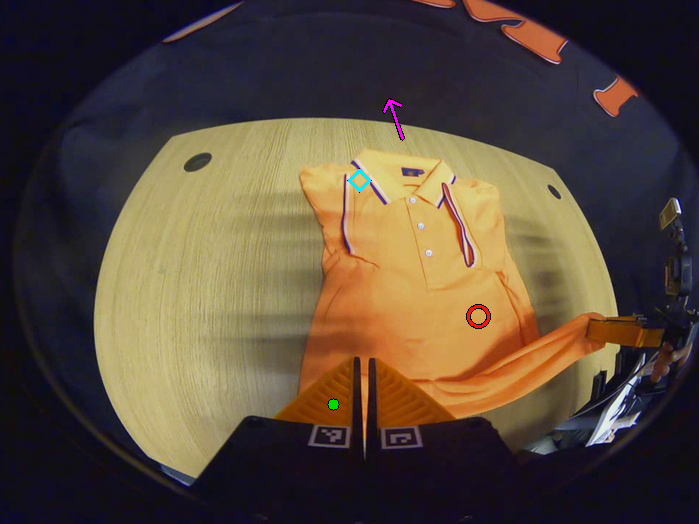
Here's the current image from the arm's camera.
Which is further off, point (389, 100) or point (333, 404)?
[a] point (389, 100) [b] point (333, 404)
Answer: a
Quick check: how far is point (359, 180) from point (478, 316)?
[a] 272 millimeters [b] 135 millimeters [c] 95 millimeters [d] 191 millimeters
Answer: a
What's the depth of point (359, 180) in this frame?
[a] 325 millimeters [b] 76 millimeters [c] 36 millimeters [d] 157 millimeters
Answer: a
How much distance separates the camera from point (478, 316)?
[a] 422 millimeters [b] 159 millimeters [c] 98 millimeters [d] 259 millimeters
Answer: d
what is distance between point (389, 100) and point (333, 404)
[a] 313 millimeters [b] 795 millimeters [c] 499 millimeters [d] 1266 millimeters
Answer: c
